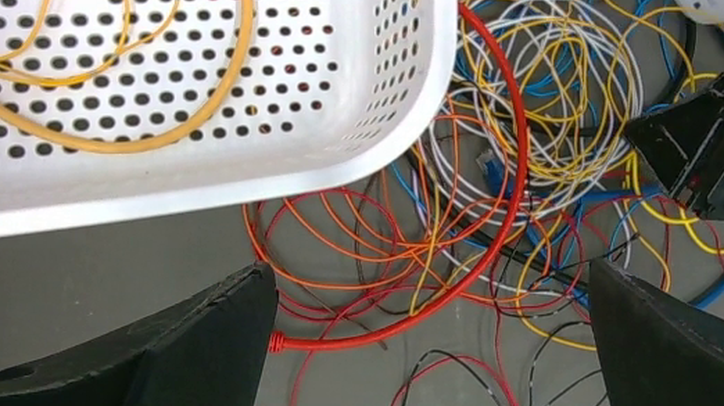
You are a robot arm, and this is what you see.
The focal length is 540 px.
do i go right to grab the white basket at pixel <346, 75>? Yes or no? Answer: No
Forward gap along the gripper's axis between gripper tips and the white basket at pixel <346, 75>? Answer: That'd be 7.0 in.
